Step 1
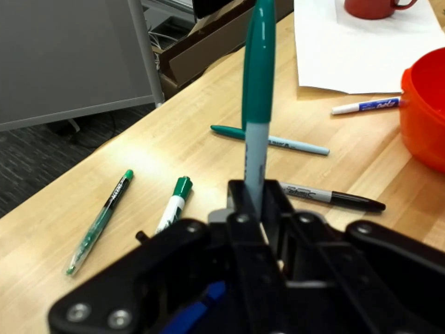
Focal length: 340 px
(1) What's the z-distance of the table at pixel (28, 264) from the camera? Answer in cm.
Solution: 34.3cm
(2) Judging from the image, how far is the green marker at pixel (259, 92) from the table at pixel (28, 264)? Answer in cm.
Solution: 32.2cm
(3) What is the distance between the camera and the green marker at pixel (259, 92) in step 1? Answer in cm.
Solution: 15.1cm
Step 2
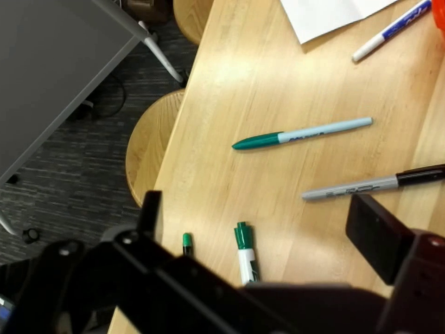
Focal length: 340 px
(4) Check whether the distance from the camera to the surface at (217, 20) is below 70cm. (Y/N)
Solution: Y
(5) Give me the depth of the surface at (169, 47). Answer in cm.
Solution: 170.6cm
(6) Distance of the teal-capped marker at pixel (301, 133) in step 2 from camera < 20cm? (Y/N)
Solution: N
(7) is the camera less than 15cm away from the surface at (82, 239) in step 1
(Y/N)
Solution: N
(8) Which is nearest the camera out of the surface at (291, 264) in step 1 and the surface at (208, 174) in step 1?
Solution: the surface at (291, 264) in step 1
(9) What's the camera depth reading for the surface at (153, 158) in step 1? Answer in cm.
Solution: 41.8cm
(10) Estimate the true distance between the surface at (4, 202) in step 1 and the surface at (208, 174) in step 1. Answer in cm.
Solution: 160.2cm
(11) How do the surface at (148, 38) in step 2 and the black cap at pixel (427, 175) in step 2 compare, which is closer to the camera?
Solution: the black cap at pixel (427, 175) in step 2
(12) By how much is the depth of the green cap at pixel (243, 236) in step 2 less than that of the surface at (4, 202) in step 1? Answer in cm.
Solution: 123.3cm
